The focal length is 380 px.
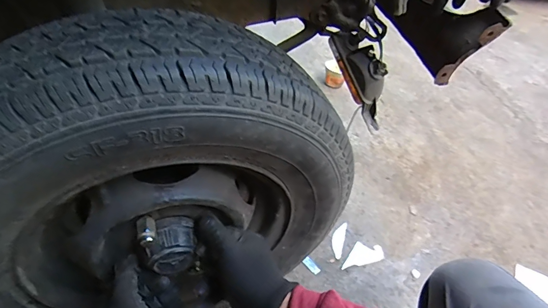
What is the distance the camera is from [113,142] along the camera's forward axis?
31.3cm

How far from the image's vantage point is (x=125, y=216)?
0.413 metres

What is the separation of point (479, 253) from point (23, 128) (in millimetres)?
1098

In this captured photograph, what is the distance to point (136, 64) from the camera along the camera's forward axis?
305mm

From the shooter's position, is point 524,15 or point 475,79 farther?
point 524,15

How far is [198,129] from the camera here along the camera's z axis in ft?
1.104

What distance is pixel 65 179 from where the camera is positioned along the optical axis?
337 millimetres

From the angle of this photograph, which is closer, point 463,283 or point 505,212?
point 463,283

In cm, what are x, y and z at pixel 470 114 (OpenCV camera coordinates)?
(79.1, -16.1, 150.9)

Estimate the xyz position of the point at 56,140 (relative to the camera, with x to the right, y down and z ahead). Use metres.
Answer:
(-0.172, -0.011, 0.297)

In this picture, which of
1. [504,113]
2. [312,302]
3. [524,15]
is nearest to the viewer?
[312,302]

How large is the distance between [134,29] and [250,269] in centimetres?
28.6

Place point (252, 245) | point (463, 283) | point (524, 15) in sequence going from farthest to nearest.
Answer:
point (524, 15) → point (463, 283) → point (252, 245)

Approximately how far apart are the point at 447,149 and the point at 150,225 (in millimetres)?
1179

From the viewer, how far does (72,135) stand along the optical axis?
0.980 feet

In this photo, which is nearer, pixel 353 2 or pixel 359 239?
pixel 353 2

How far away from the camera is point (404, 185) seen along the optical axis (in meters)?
1.186

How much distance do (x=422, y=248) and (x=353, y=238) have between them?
0.192m

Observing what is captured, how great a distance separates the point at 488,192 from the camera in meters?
1.209

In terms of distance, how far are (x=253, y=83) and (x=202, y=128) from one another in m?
0.062

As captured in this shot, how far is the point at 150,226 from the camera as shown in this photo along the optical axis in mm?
445

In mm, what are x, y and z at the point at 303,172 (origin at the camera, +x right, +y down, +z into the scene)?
(35, 22, 449)

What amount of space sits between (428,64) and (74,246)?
1.985 feet
